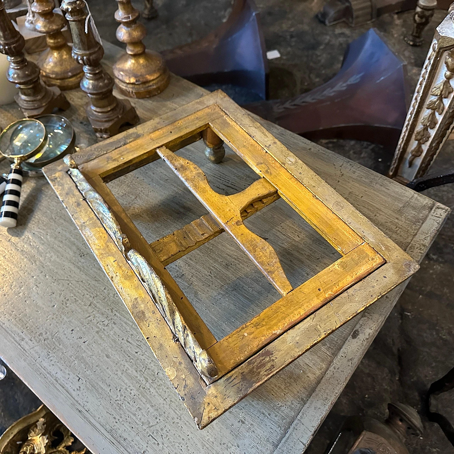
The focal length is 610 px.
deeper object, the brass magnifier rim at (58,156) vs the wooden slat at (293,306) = The brass magnifier rim
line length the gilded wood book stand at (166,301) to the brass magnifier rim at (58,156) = 13.5 inches
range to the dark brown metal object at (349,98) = 41.2 inches
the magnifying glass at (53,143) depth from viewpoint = 34.6 inches
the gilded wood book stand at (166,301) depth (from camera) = 25.0 inches
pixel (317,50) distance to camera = 53.7 inches
